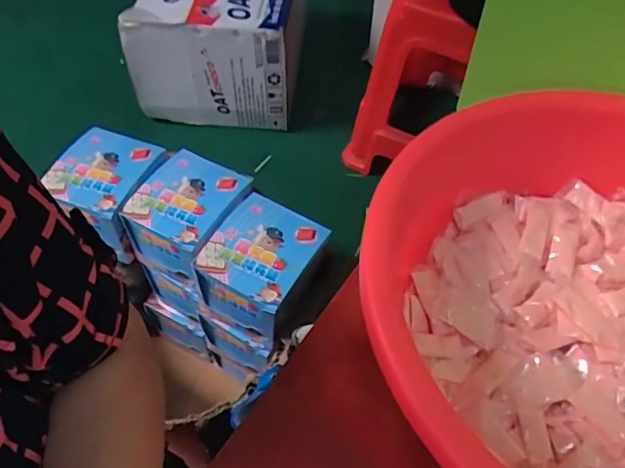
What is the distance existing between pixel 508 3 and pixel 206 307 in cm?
64.2

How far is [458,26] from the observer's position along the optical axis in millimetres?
897

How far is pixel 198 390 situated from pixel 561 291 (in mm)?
836

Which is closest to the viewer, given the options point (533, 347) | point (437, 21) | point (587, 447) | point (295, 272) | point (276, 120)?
point (587, 447)

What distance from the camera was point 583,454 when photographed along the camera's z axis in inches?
12.73

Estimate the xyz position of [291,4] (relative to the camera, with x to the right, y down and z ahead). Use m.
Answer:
(-0.081, -0.884, 2.010)

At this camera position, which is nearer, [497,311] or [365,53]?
[497,311]

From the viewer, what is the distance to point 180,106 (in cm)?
142.7

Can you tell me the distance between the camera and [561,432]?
0.332m

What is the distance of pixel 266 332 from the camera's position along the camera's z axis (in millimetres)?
780

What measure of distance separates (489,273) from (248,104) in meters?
1.092

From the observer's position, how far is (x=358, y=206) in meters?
1.350

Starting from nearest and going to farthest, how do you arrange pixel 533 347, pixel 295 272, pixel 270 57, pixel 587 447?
pixel 587 447 → pixel 533 347 → pixel 295 272 → pixel 270 57

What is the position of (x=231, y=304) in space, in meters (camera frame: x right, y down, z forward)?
(-0.120, 0.103, 0.769)

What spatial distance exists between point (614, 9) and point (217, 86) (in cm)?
117.4

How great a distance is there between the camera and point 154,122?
145.0 cm

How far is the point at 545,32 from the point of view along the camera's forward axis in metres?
0.346

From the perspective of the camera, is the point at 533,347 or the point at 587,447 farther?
the point at 533,347

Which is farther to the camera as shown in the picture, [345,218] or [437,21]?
[345,218]

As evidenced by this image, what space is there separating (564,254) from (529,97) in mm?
121

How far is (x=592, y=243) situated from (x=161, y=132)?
1.261 meters

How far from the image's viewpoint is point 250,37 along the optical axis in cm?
122.2

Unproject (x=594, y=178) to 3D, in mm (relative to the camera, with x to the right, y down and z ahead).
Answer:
(220, -43, 408)
